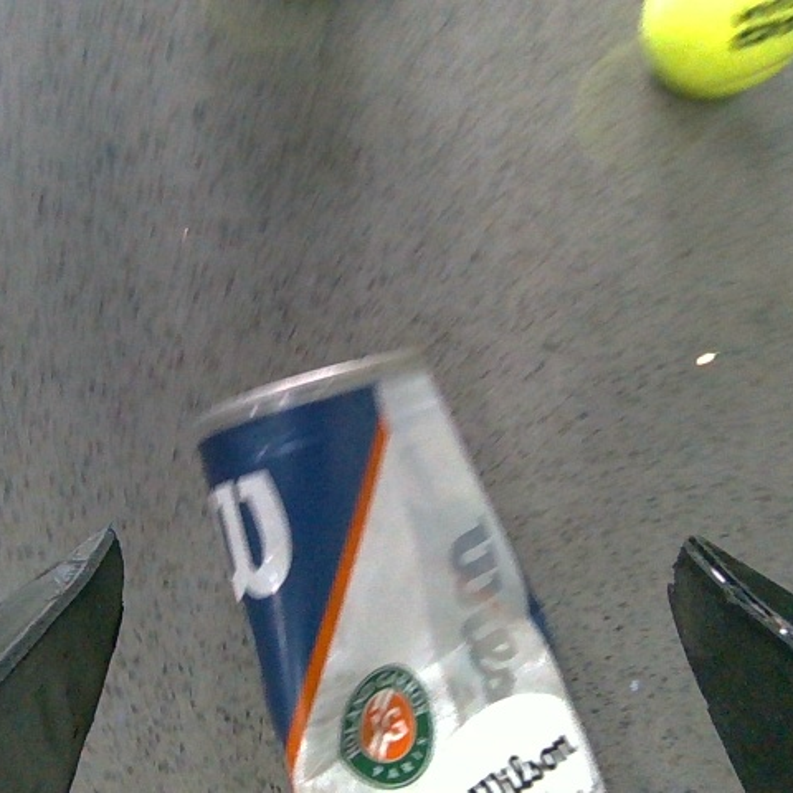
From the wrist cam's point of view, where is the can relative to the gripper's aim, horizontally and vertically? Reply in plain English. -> The planar move that aligns the end effector with the can is 1 cm right and 7 cm down.
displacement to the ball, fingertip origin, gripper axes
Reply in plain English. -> Your fingertips get to the ball if you move the hand 14 cm right, 6 cm up and 22 cm forward.
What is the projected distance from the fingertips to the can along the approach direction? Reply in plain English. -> In the gripper's forward direction, the gap from the tips to the can measures 3 cm.
